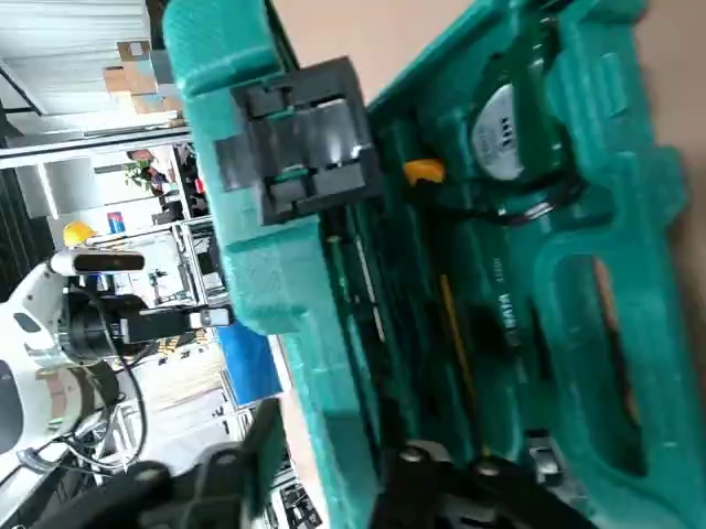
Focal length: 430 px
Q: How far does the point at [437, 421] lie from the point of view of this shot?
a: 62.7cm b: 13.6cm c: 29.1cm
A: c
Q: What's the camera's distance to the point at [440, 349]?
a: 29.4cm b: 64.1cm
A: a
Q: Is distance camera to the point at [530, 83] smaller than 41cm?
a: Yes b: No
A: a
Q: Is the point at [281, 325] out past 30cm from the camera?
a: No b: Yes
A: a
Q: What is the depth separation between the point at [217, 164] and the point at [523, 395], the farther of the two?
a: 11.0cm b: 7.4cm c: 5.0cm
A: a
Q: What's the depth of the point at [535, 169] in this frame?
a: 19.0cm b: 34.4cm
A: a
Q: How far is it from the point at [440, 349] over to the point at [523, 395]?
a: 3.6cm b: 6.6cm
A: b
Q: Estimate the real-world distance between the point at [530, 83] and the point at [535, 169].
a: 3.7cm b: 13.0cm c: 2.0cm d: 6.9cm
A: a
